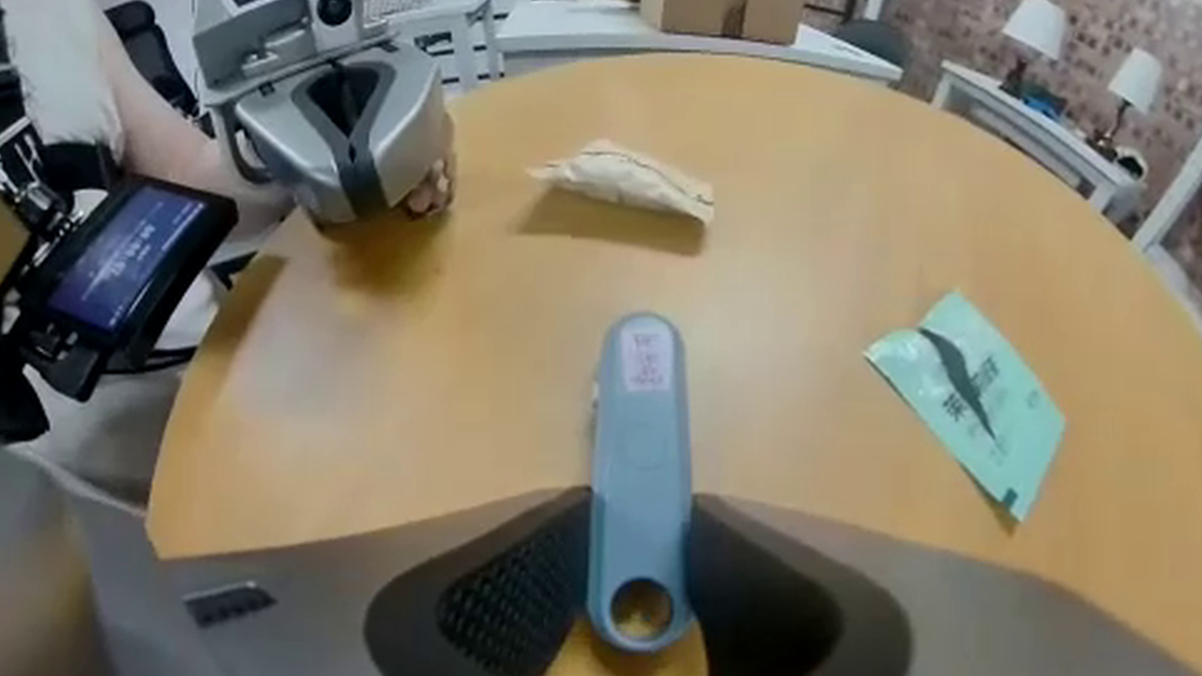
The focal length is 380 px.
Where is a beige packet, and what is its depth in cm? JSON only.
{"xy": [629, 180], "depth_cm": 18.5}
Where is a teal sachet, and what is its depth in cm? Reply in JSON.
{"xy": [973, 395], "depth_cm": 13.3}
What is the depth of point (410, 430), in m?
0.116
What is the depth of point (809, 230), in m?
0.220
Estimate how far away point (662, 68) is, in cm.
42.7
